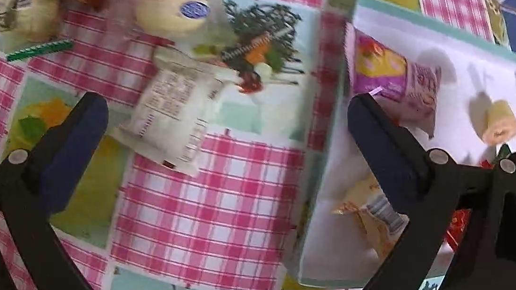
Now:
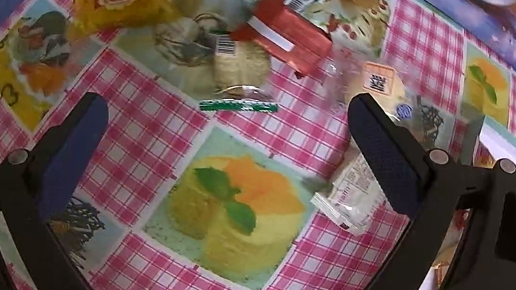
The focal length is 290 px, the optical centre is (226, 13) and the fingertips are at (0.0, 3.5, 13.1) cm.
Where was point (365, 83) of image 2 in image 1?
out of view
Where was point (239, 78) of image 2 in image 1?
[31, 25]
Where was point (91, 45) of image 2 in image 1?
out of view
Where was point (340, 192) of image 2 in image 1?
[141, 121]
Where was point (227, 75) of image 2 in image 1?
[24, 24]
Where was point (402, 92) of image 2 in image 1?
out of view
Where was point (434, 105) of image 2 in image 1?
[281, 1]
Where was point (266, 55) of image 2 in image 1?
out of view
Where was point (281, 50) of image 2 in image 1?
out of view
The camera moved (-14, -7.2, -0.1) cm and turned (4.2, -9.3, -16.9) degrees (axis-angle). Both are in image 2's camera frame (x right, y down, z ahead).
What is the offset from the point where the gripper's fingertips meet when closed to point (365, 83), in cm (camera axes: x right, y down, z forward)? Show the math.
In image 1: out of view, so can't triangulate
Estimated depth ≈ 21.3 cm
Right of the camera ≈ 11.5 cm
Down from the camera ≈ 5.7 cm
From the fingertips = (right, down, depth) − fingertips = (11.5, 5.7, 21.3) − (0.0, 3.5, 13.1) = (11.5, 2.2, 8.2) cm
Would the fingertips close on that exact spot? no
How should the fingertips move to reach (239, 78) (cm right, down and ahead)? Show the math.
In image 1: (31, 25)
Lens distortion: too large to triangulate
Estimated depth ≈ 23.3 cm
Right of the camera ≈ 1.1 cm
Down from the camera ≈ 5.4 cm
From the fingertips = (right, down, depth) − fingertips = (1.1, 5.4, 23.3) − (0.0, 3.5, 13.1) = (1.1, 1.9, 10.2) cm
Would the fingertips close on that exact spot? no
